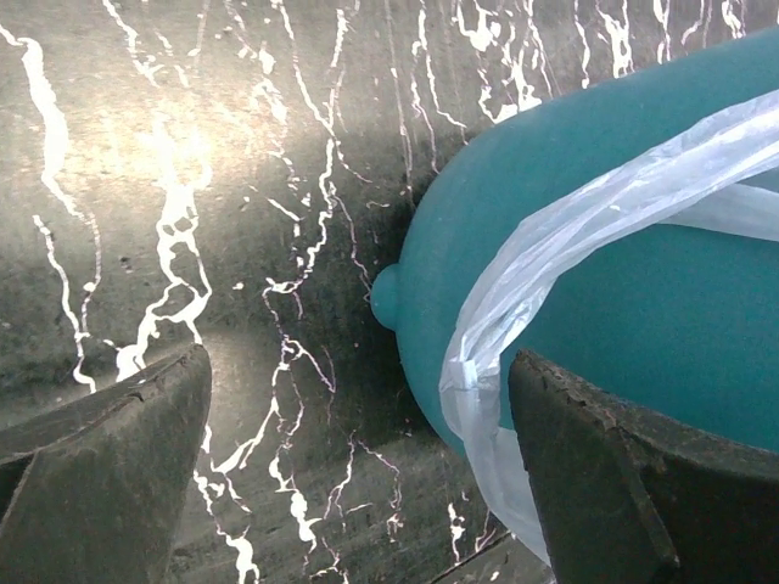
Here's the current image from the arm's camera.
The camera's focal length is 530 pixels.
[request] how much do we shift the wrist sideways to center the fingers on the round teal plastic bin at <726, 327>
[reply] From here, 8.4 cm right.
